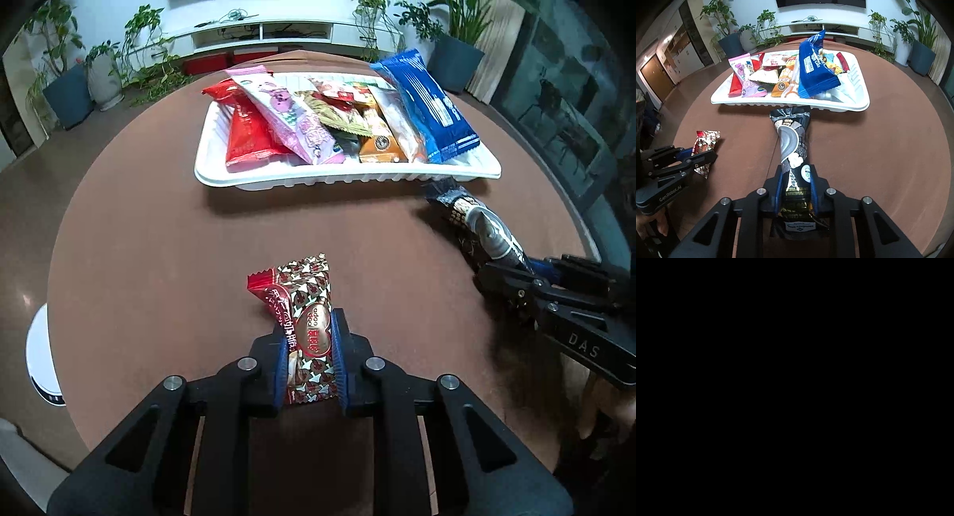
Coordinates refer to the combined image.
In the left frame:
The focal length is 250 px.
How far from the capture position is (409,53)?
0.184 meters

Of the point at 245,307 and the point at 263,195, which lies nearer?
the point at 245,307

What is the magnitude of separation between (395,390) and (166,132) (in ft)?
1.050

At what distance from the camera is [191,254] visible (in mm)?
158

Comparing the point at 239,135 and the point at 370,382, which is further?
the point at 239,135

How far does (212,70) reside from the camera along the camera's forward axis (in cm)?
133.3

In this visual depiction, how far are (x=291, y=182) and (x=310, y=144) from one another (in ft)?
0.122

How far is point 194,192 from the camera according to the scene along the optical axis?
0.608ft

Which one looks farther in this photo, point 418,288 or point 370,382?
point 418,288

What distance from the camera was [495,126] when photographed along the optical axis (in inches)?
13.00

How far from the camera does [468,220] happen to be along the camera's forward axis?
0.159 metres

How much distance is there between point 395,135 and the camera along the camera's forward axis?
213 millimetres

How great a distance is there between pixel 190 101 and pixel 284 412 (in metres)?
0.376

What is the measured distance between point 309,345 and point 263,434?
0.206 feet

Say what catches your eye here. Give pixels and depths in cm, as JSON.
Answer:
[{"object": "blue pack", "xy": [428, 103], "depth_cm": 18.7}, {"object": "round brown table", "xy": [158, 247], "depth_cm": 15.9}, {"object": "small red-and-white patterned snack packet", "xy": [304, 313], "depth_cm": 11.7}, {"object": "tray", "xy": [338, 170], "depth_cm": 17.4}]

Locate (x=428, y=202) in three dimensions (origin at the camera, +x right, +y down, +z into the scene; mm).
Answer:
(103, -47, 200)

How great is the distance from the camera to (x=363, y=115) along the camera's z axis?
0.214 meters

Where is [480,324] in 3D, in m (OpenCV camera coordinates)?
(0.126, 0.052, 0.148)
